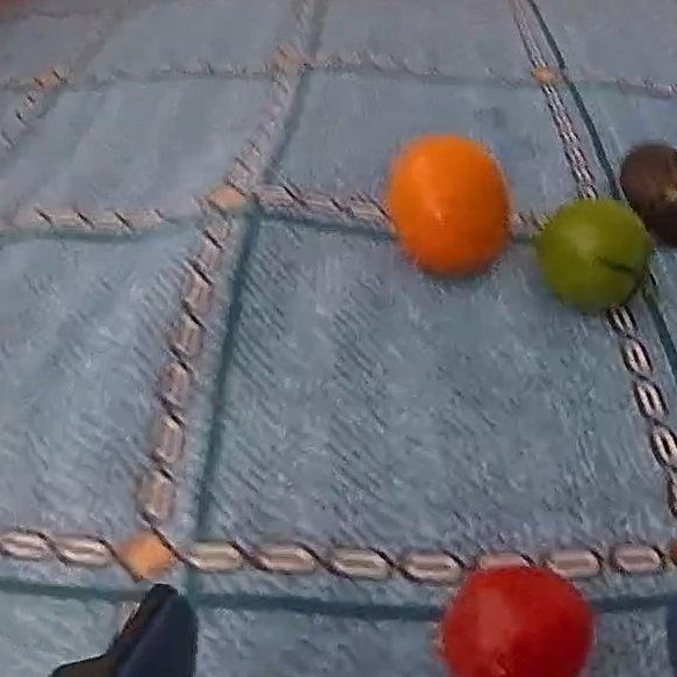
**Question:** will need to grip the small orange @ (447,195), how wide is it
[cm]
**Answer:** 3.6 centimetres.

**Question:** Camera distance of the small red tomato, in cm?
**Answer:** 12.6 centimetres.

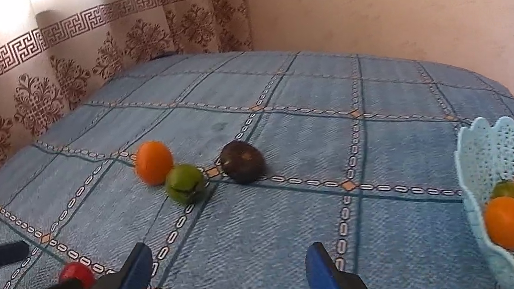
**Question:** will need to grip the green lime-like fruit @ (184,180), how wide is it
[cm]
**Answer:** 3.3 centimetres.

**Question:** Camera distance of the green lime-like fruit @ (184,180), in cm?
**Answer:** 23.1 centimetres.

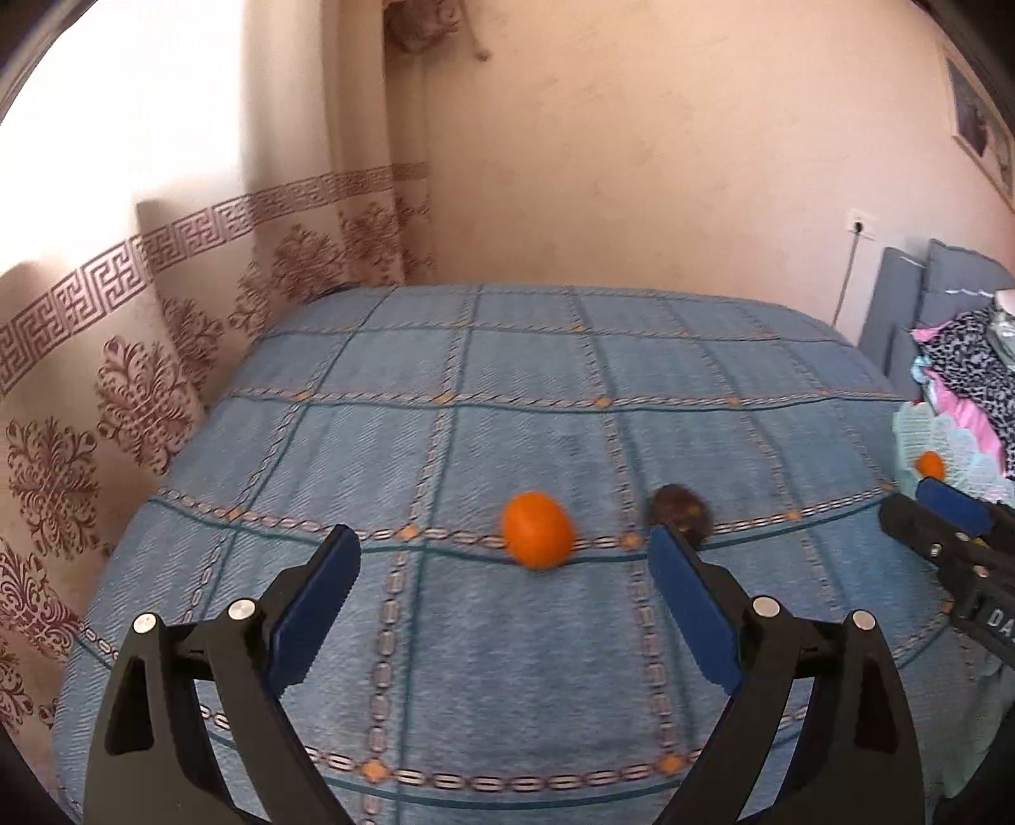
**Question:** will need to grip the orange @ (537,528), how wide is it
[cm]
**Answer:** 3.5 centimetres.

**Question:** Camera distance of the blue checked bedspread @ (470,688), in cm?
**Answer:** 14.3 centimetres.

